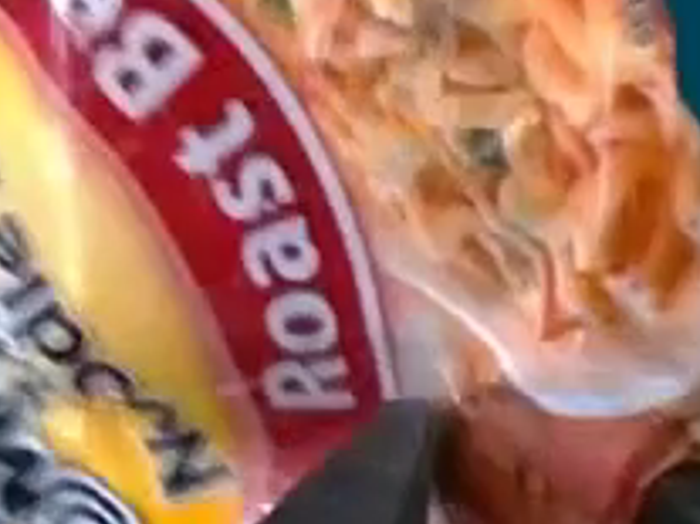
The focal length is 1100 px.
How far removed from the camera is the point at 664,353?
0.089 meters

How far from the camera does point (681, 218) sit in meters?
0.090

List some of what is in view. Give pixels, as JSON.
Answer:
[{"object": "red-and-yellow Roast Beef noodle packet", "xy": [207, 116]}]

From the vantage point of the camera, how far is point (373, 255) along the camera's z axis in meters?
0.101

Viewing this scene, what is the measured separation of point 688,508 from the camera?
0.080 meters

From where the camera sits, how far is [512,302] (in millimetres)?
94

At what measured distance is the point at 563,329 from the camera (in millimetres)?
91

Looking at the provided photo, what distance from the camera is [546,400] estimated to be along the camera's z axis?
91 mm
